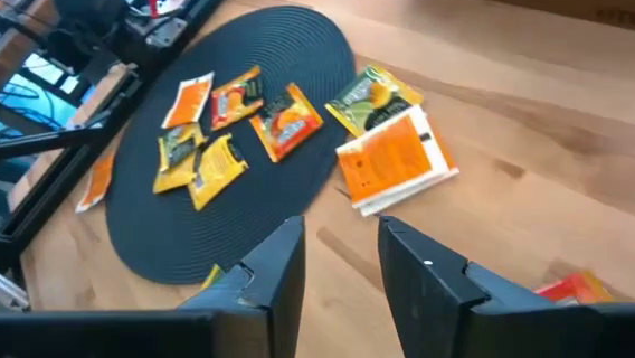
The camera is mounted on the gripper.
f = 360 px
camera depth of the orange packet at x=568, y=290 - 21.6 centimeters
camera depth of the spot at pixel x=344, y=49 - 39.3 centimeters
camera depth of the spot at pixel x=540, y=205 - 24.3 centimeters
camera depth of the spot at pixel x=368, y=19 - 39.9 centimeters
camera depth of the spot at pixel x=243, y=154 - 40.1 centimeters
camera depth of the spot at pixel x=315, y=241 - 31.4 centimeters
